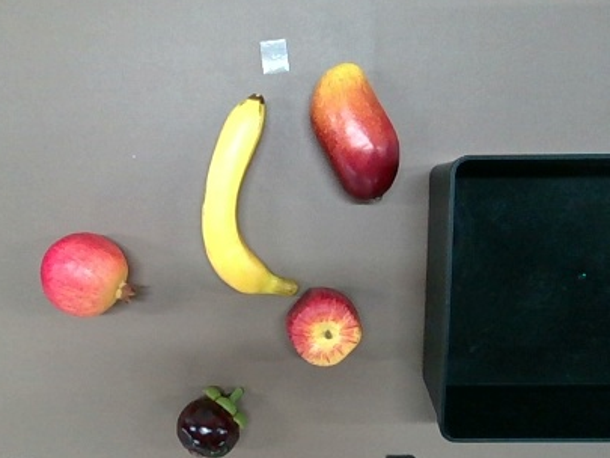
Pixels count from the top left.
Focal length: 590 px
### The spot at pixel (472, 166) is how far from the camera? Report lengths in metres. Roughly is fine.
0.56 metres

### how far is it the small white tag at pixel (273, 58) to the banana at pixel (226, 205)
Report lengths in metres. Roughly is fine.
0.14 metres

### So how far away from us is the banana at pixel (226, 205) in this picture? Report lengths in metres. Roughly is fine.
0.53 metres

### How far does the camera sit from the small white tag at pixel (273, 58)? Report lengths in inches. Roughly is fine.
22 inches

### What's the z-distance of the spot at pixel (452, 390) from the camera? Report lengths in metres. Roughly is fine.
0.59 metres

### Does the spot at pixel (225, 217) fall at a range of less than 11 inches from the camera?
Nope

